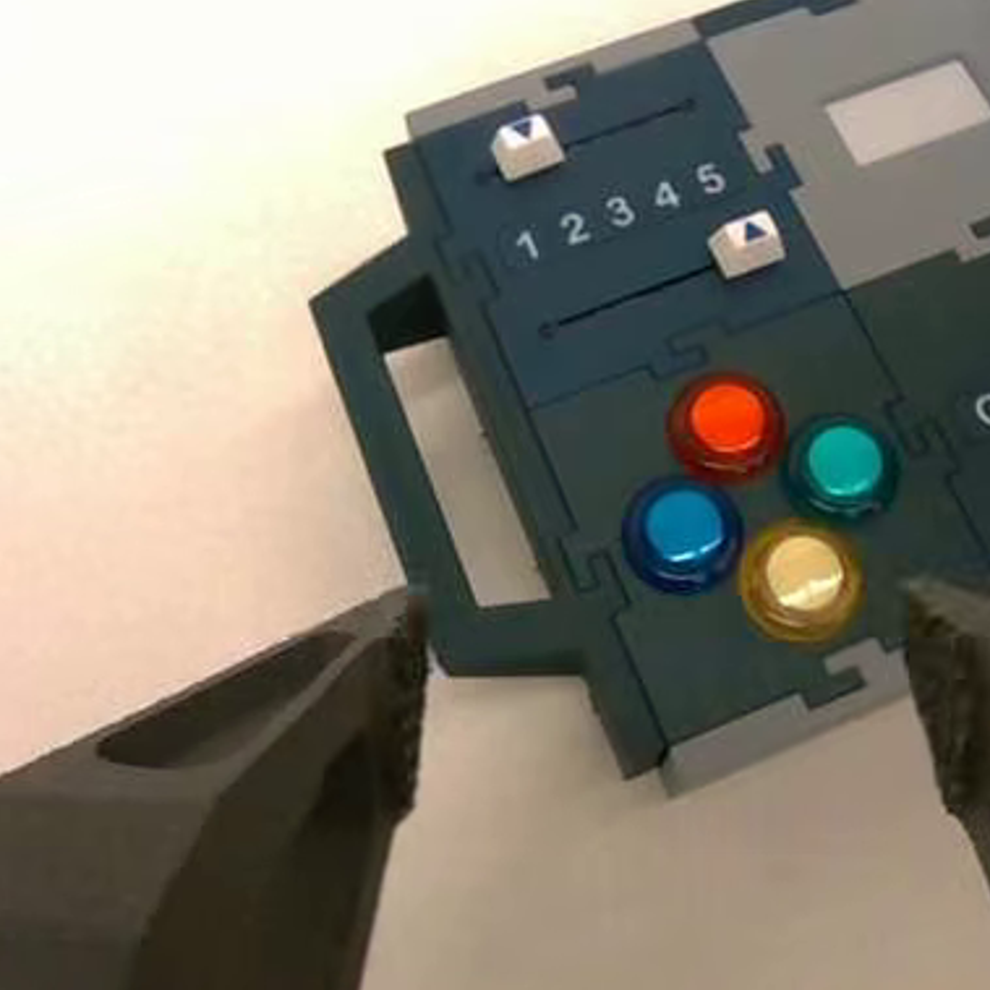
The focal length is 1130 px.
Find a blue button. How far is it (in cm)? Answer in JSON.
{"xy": [688, 536], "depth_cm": 30.2}
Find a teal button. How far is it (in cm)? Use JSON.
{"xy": [842, 468], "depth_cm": 30.3}
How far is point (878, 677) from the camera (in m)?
0.292
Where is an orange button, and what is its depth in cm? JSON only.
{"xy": [722, 427], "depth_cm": 30.8}
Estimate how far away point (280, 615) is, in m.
0.387
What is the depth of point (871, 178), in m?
0.343
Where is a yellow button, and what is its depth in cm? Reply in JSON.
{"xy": [798, 575], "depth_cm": 29.7}
